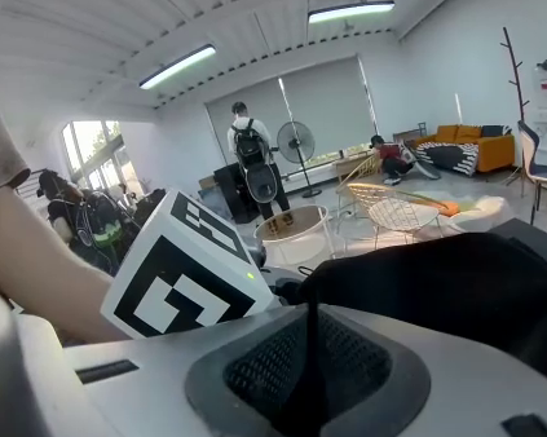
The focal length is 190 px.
> Is the spot at pixel (214,132) farther from the camera than the spot at pixel (340,104), or is it the other way around?
The spot at pixel (214,132)
> Depth reading at the spot at pixel (261,52)? Roughly is fine. Spell it out.
Three hundred nine centimetres
> The spot at pixel (298,248) is how far from the camera? Roughly is fine. Spell it out.
One hundred forty-two centimetres
> If you stretched a string from the spot at pixel (214,132) straight to the spot at pixel (340,104), how long would it be? Roughly is fine. Spell it out.
Two hundred seventy-nine centimetres
> Checking: how far is the spot at pixel (378,48) from my camera right now? Roughly is fine. Spell it out.
Two hundred eighty-seven centimetres
> Find the real distance, not the image one, between the spot at pixel (261,52) and the spot at pixel (298,248). Roughly is fine. Spell it out.
Three hundred eighty centimetres
> Guess how far the spot at pixel (334,43) is from the lens. Roughly is fine. Spell it out.
Three hundred three centimetres
> More than 900 centimetres between the camera and the spot at pixel (291,115)?
No
